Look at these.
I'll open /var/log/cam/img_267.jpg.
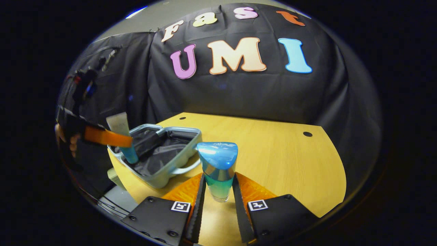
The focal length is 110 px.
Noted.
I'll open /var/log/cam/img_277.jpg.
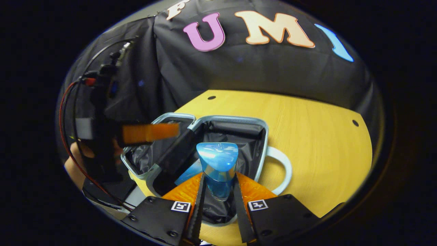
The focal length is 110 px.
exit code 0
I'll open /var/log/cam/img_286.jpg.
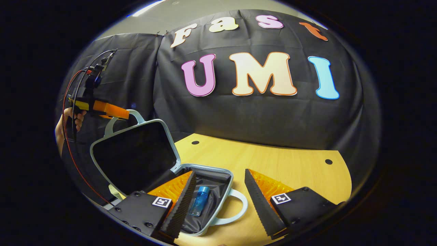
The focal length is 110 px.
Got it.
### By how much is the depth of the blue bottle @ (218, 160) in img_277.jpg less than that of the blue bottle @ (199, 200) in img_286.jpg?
17 cm.

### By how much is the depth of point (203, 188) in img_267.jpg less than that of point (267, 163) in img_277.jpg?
16 cm.

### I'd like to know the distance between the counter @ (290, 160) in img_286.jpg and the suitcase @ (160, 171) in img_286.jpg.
Approximately 60 cm.

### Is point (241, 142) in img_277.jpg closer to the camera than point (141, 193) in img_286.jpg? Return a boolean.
False

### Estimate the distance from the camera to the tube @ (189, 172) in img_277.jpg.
Approximately 27 cm.

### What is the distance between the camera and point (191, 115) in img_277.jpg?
Approximately 42 cm.

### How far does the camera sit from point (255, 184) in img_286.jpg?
Approximately 10 cm.

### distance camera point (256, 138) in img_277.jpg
Approximately 31 cm.

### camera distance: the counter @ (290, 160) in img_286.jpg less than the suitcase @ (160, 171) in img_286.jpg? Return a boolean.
False

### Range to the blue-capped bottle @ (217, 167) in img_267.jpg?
Approximately 10 cm.

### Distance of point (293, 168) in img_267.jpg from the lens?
Approximately 28 cm.

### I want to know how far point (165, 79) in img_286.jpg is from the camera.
Approximately 80 cm.

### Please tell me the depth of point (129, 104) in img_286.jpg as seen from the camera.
Approximately 66 cm.

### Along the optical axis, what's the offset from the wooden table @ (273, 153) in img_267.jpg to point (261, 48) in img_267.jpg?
Approximately 10 cm.

